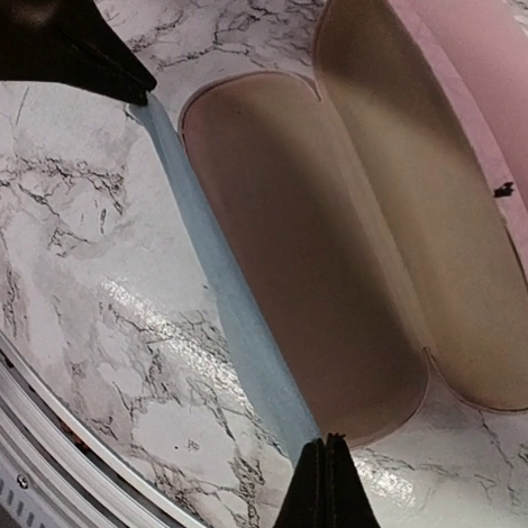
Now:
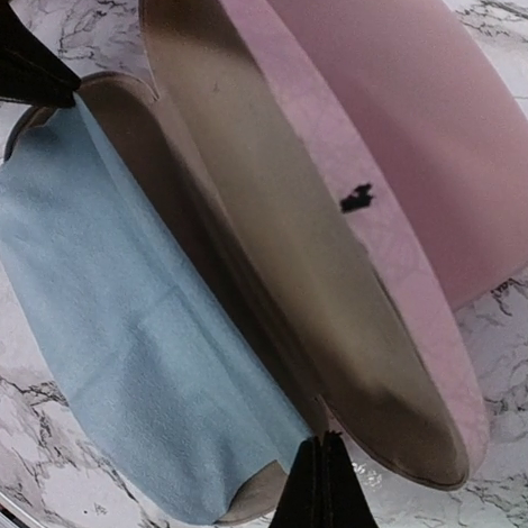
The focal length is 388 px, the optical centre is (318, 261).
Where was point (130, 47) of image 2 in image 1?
[285, 52]
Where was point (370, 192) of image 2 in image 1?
[512, 187]
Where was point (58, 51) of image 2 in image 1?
[213, 42]
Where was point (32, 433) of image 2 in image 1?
[140, 368]
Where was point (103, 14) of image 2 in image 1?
[257, 18]
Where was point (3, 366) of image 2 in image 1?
[124, 305]
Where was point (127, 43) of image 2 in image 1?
[281, 48]
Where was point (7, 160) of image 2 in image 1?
[183, 124]
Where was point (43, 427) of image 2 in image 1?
[154, 364]
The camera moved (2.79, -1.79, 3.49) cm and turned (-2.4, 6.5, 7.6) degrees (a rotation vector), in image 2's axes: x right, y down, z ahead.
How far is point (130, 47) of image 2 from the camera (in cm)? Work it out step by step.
Match in image 1: (285, 52)
Lens distortion: too large to triangulate
Depth by eye ≈ 13.2 cm
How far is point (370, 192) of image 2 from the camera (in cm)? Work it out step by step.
Match in image 1: (512, 187)
Lens distortion: too large to triangulate
Depth by eye ≈ 6.0 cm
